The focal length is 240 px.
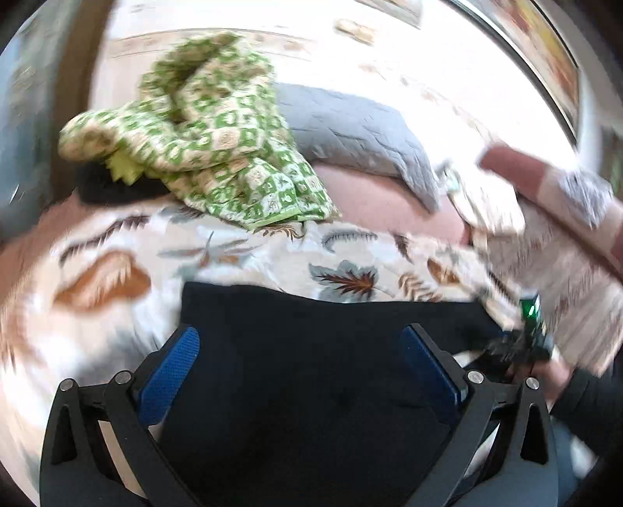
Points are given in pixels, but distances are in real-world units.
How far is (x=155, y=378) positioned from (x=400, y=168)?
2.298 ft

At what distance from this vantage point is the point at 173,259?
0.318 m

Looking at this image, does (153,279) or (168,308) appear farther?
(153,279)

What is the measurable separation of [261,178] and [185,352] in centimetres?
41.8

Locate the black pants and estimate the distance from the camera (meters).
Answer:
(311, 409), 0.183 meters

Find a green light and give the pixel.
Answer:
(531, 309)

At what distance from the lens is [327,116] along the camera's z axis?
563 mm

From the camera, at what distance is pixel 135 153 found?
333 mm

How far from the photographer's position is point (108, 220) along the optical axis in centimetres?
34.3

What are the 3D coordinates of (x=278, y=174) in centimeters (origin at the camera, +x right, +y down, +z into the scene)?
(-4.2, -17.0, 48.3)

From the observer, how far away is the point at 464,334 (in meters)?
0.326

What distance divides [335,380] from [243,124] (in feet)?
1.381

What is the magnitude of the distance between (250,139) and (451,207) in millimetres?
731

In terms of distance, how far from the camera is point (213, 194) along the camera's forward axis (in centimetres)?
45.5

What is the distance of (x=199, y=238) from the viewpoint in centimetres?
38.2

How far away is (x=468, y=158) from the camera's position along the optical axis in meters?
0.905

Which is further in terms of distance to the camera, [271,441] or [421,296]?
[421,296]

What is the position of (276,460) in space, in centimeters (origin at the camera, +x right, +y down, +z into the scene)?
(-1.7, 15.7, 13.4)

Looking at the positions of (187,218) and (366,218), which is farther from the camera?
(366,218)
